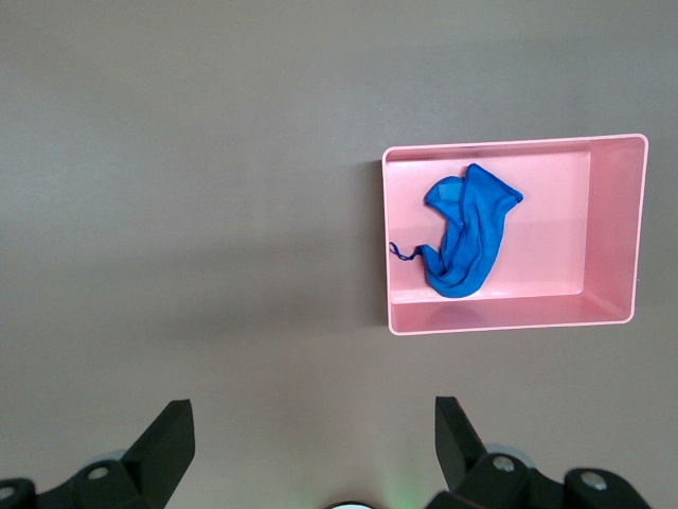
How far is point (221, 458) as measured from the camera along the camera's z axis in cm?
69.2

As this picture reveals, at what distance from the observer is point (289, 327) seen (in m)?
0.644

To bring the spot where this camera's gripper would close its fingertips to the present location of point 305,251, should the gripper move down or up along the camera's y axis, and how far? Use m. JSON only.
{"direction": "up", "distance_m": 0.066}

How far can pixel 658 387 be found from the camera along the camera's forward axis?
657mm

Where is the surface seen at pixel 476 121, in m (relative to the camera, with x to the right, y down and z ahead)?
(0.192, -0.192, 0.582)

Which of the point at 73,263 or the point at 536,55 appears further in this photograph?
the point at 73,263

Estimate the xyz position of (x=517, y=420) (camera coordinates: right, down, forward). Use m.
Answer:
(0.290, 0.271, 0.671)

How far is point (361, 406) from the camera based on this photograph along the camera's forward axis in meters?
0.670

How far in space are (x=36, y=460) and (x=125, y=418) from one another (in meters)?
0.181

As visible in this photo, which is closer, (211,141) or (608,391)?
(211,141)

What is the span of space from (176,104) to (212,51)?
0.090 metres

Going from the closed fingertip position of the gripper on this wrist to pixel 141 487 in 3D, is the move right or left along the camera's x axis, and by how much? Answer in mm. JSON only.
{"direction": "left", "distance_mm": 44}

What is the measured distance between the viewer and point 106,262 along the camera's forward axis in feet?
2.060

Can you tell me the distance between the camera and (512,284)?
2.057 ft

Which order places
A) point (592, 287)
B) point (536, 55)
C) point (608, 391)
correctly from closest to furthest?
point (536, 55), point (592, 287), point (608, 391)

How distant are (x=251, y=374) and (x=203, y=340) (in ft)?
0.307

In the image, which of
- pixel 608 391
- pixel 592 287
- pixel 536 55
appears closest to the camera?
pixel 536 55

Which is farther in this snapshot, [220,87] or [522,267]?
[522,267]

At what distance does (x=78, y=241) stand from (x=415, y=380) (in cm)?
56.8

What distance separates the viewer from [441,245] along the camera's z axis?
2.010 ft

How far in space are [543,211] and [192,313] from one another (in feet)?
1.830

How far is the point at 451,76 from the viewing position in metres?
0.570

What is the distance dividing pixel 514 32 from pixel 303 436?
689 mm

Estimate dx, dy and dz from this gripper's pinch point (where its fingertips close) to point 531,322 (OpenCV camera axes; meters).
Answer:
(0.267, 0.030, 0.387)

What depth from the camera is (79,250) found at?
62.5cm

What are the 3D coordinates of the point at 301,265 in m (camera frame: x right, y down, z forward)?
(-0.061, 0.014, 0.625)

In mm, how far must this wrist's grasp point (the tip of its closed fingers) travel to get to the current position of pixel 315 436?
571
